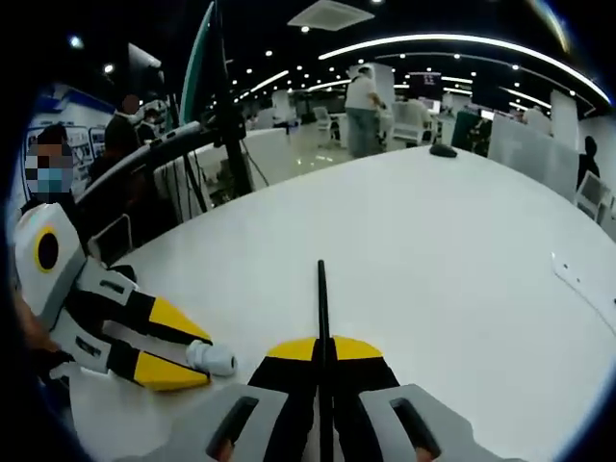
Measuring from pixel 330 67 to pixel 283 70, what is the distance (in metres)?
1.367

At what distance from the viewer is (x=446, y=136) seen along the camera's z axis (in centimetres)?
423.5

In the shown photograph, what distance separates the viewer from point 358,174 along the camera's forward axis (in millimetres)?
377

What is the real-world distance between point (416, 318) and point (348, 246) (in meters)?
0.098

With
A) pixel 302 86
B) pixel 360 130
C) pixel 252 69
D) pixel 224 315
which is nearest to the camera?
pixel 224 315

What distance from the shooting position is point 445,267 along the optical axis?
0.162 metres

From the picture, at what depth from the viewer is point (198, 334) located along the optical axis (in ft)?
0.363

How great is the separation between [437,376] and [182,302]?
0.703 ft

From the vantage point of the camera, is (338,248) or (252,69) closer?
(338,248)

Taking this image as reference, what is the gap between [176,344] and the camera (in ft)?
0.393

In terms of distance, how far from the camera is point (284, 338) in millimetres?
127

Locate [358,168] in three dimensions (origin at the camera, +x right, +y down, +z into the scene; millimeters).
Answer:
(92, -147, 410)

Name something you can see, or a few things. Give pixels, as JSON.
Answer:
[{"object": "cable", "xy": [320, 299]}]

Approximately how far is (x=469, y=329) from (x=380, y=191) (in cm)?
24.6

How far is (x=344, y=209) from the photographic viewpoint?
267mm

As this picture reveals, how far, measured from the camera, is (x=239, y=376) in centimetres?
10.3

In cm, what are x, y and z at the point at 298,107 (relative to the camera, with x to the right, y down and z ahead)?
(-46.1, -371.8, 493.7)

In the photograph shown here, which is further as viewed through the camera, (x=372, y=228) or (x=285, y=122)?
(x=285, y=122)
